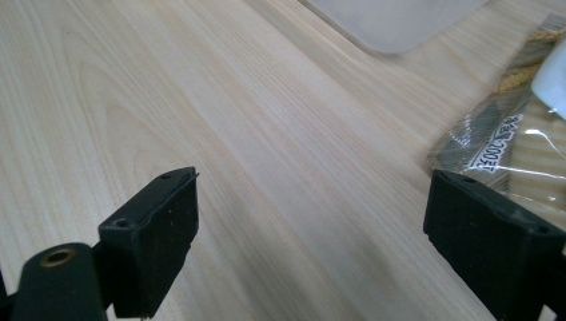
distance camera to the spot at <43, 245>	12.5 centimeters
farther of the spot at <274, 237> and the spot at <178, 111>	the spot at <178, 111>
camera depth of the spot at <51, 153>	14.7 centimeters
